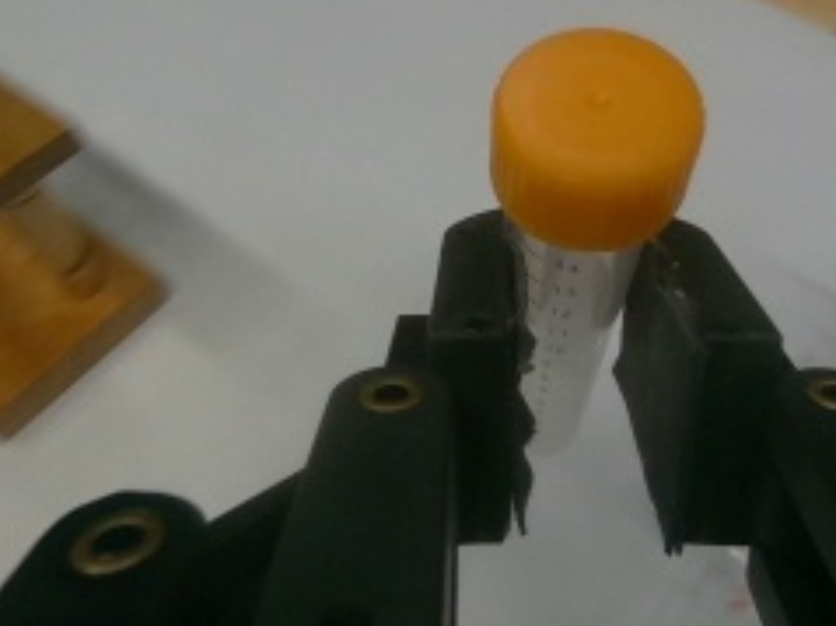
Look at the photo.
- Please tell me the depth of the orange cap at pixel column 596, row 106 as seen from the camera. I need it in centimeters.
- Around 5.9 cm.
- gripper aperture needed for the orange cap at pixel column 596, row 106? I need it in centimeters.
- I'd estimate 1.6 cm.
